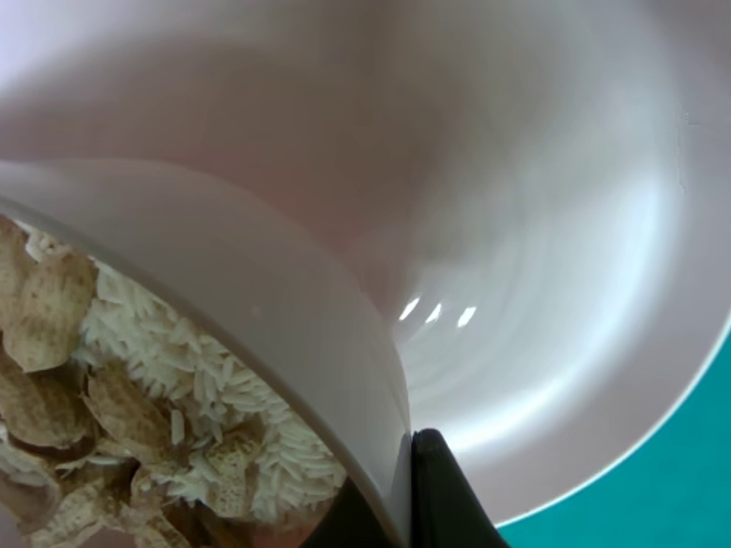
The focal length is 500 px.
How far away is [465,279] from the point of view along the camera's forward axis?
0.119m

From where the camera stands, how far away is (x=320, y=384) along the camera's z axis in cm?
7.5

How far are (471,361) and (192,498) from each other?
0.074 meters

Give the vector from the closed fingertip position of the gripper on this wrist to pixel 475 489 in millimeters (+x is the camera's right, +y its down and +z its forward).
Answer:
(25, 29, 47)

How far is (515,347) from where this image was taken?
127 millimetres

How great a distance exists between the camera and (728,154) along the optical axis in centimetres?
8.4

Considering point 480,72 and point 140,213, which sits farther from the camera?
point 480,72

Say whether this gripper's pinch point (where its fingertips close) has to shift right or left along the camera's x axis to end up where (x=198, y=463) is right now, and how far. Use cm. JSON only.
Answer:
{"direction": "left", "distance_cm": 4.3}

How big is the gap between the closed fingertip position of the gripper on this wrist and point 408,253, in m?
0.045

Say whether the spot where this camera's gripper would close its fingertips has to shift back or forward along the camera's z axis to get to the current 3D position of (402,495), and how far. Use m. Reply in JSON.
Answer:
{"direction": "back", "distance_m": 0.024}

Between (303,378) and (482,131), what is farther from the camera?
(482,131)

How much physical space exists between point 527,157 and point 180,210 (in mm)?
68

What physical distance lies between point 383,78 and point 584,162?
4.5 centimetres

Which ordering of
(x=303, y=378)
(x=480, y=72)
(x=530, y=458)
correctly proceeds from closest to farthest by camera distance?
(x=303, y=378) → (x=480, y=72) → (x=530, y=458)

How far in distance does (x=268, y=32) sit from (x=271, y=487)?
0.095 m

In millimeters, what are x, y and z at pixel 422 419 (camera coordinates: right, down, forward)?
(17, 42, 143)

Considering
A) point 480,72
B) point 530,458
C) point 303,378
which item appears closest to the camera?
point 303,378

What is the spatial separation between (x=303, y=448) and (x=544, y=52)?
3.63 inches

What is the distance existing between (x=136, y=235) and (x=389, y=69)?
0.190 feet

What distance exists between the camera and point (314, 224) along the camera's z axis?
11.6cm

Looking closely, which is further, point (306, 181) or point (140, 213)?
point (306, 181)

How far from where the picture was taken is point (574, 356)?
123 millimetres

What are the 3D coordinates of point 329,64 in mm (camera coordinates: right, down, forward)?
(-7, -42, 100)

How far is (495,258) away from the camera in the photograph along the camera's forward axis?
0.376ft

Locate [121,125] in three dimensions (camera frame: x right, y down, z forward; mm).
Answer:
(-52, -32, 111)

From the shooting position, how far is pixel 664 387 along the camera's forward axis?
109 mm

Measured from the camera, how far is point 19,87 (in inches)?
4.31
